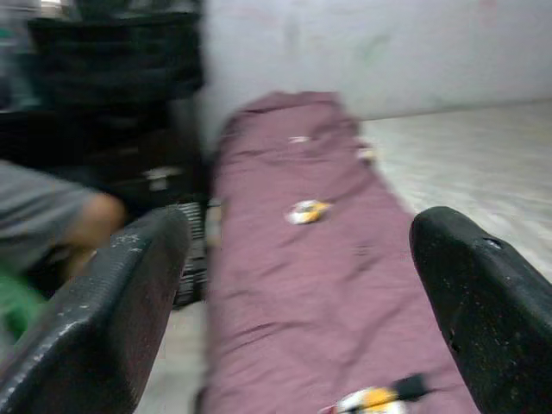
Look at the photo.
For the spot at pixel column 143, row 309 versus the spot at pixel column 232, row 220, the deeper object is the spot at pixel column 232, row 220.
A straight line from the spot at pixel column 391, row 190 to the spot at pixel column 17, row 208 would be 81.8 cm long.
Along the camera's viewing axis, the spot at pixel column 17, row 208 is 68.6 cm out.
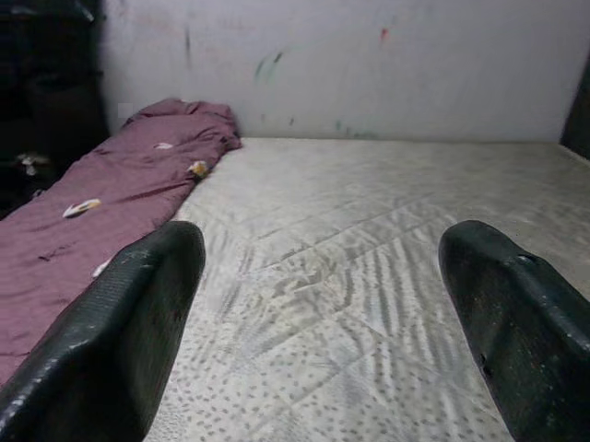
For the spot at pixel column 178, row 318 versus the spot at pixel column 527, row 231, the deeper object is the spot at pixel column 527, row 231.
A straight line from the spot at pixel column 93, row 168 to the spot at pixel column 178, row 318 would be 118.4 cm long.
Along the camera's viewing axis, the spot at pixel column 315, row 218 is 90.4 cm out.
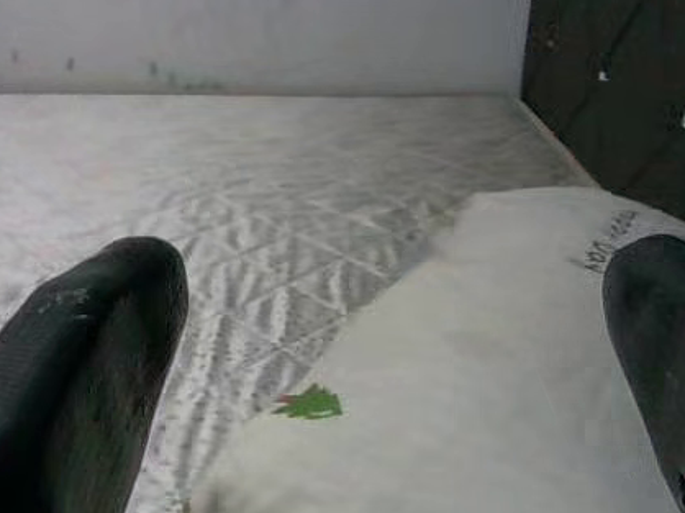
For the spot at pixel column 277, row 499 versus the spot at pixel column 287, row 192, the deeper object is the spot at pixel column 287, row 192.
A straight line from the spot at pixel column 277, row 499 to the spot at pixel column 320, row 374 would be 9.6 cm long.
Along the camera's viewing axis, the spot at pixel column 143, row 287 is 8.8 cm out.
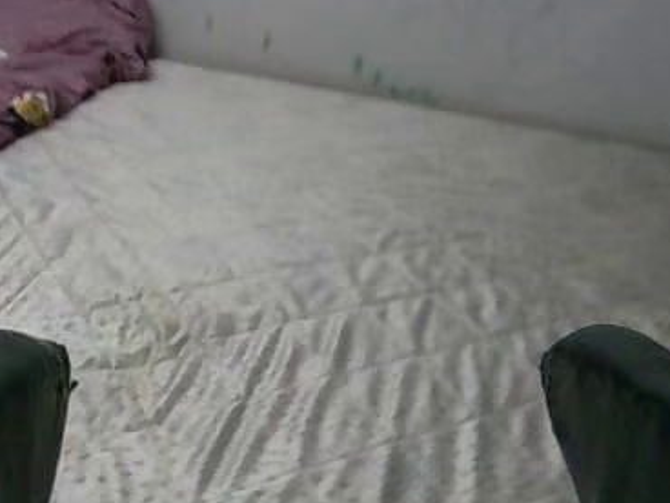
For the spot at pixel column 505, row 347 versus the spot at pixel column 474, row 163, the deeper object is the spot at pixel column 474, row 163.
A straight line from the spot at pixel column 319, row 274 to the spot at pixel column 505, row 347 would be 21.3 cm long.
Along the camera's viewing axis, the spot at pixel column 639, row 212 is 109.6 cm out.
